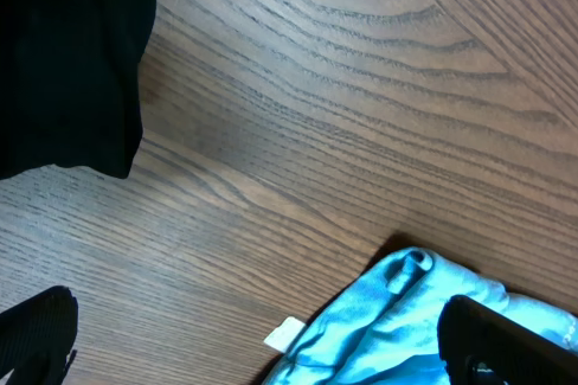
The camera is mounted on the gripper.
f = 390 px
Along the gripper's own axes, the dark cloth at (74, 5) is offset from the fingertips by 4.9 centimetres to the left, 6.7 centimetres up and 4.0 centimetres forward.
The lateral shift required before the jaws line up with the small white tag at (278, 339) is 1.3 centimetres to the right.
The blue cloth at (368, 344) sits 18.9 centimetres from the gripper's fingertips.
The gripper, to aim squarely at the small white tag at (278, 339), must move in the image down.
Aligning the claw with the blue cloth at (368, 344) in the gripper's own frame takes 7.1 centimetres to the right and 13.9 centimetres down.
